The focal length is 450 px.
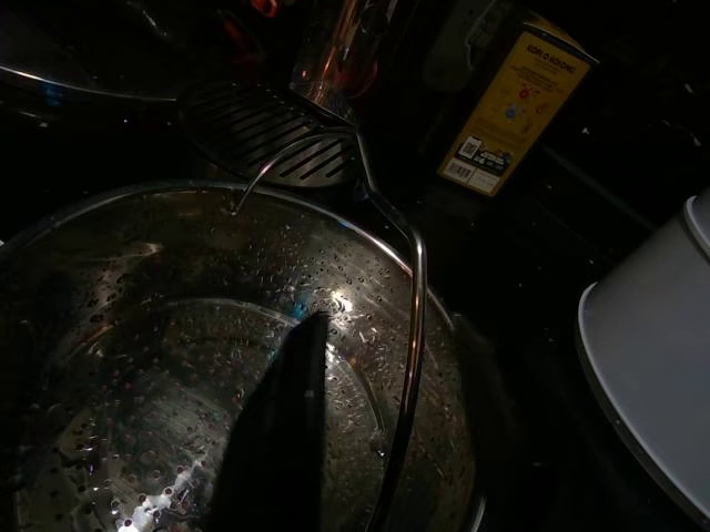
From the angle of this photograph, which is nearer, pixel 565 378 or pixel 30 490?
pixel 30 490

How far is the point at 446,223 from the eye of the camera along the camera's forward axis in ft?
1.260

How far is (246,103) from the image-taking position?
0.328 meters

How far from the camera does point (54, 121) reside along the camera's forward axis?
10.90 inches

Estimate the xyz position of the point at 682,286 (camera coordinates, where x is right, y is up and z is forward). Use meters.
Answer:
(0.193, -0.016, 0.267)

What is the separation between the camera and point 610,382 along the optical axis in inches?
11.47

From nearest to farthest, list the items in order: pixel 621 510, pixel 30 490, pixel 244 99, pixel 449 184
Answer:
pixel 30 490, pixel 621 510, pixel 244 99, pixel 449 184

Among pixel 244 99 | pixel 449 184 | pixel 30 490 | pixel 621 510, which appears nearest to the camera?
pixel 30 490

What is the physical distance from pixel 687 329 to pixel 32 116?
403 mm

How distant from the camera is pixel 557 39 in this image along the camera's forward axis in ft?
1.163

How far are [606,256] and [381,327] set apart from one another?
0.386 metres

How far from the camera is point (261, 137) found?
304mm

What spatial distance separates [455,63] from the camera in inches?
13.29

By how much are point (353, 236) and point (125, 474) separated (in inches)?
4.06

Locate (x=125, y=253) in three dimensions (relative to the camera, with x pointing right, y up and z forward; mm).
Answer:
(-85, 2, 166)

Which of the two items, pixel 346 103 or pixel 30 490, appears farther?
pixel 346 103

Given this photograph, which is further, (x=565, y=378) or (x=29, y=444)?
(x=565, y=378)

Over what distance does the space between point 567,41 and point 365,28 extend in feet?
0.554

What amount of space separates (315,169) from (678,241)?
23.7 cm

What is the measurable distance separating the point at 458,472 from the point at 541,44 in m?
0.331

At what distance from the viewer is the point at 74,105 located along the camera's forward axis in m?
0.291

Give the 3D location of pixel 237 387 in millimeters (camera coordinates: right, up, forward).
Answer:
(-38, -41, 144)

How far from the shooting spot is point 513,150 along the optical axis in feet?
1.360
